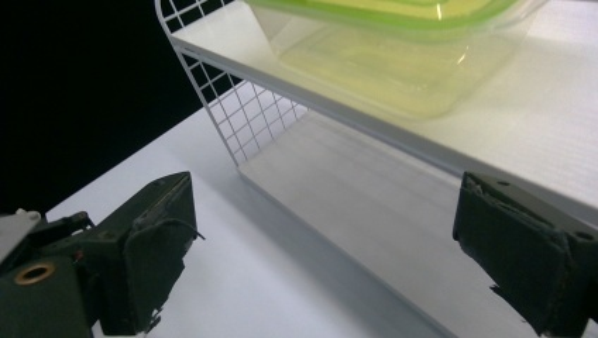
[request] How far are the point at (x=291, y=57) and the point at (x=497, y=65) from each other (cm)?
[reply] Measured point to point, the point at (x=291, y=57) and the point at (x=497, y=65) are 11.6 centimeters apart.
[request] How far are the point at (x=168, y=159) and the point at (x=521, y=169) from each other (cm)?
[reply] Measured point to point, the point at (x=168, y=159) and the point at (x=521, y=169) are 47.7 centimeters apart.
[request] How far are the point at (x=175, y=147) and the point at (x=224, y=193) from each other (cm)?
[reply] Measured point to point, the point at (x=175, y=147) and the point at (x=224, y=193) are 15.8 centimeters apart.
